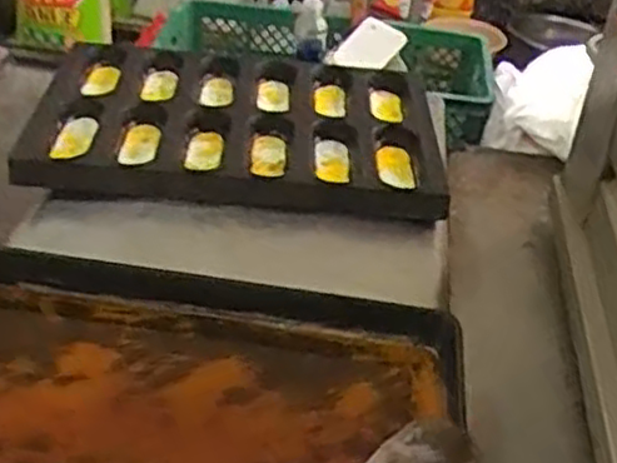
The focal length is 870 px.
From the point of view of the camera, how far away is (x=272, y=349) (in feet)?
3.257

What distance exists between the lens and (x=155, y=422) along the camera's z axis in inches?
34.45

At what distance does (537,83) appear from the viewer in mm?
1648

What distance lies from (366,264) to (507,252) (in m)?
0.247

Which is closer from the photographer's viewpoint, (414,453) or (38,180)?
(414,453)

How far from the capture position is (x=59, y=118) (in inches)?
50.13

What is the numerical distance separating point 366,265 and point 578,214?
1.032 ft

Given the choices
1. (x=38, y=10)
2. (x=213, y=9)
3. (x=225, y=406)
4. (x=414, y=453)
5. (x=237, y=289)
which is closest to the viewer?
(x=414, y=453)

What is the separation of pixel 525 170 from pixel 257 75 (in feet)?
1.587

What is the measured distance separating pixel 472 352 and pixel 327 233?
251 mm

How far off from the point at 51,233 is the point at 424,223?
1.653 feet

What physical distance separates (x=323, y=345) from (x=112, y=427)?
0.845 feet

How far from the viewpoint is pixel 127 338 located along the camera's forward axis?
998mm

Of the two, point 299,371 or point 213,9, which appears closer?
point 299,371

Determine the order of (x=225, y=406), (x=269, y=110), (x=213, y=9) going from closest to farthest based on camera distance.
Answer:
1. (x=225, y=406)
2. (x=269, y=110)
3. (x=213, y=9)

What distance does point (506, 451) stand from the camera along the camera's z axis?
41.36 inches

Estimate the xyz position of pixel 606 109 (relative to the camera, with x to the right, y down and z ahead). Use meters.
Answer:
(0.404, -0.166, 1.184)

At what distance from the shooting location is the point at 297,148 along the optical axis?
126.9cm

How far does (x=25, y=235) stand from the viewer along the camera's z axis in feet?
3.742

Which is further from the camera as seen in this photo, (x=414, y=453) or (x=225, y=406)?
(x=225, y=406)

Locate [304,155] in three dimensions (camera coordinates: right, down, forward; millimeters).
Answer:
(-6, -111, 1271)

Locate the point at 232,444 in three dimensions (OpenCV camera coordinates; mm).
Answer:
(-76, 212, 863)

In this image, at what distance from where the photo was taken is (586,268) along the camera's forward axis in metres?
1.173
